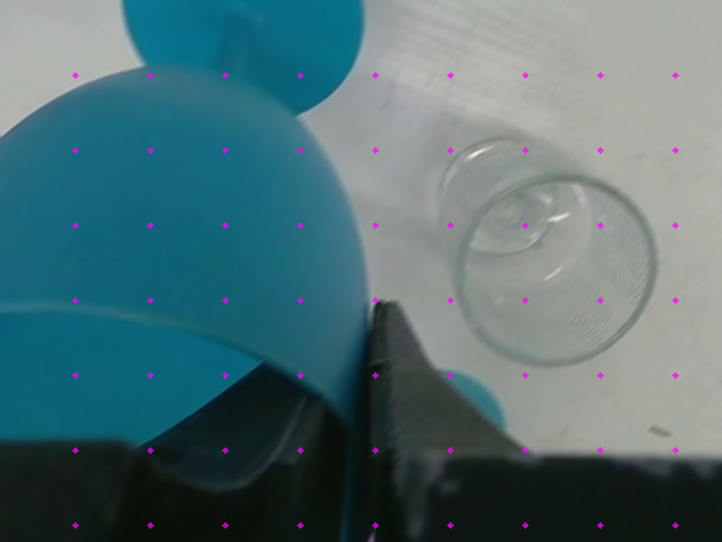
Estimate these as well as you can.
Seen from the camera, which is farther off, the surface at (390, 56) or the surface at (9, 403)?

the surface at (390, 56)

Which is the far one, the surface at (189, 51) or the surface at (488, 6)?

the surface at (488, 6)

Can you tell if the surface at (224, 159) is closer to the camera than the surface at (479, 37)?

yes

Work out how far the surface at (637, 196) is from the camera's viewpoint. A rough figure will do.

355 mm

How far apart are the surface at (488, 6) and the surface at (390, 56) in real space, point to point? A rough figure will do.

49 mm

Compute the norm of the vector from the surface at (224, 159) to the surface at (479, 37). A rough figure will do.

245 mm

